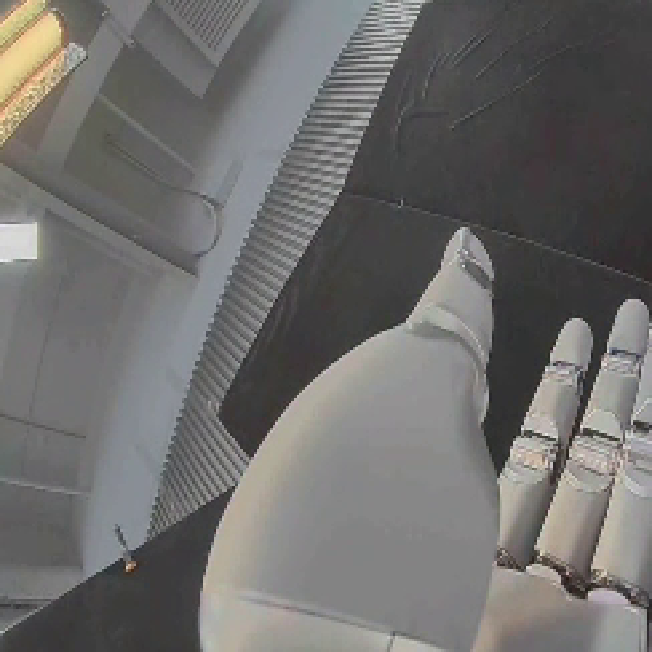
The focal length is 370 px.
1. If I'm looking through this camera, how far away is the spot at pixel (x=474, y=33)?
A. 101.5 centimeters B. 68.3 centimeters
A.
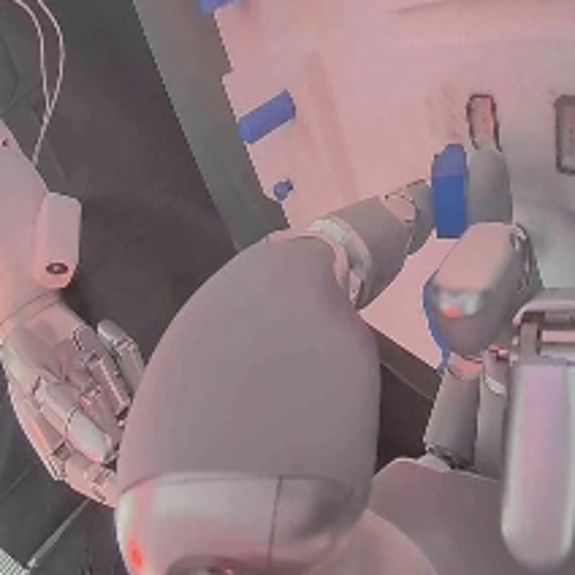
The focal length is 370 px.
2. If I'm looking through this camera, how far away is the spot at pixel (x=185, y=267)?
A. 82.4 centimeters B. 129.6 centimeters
B.
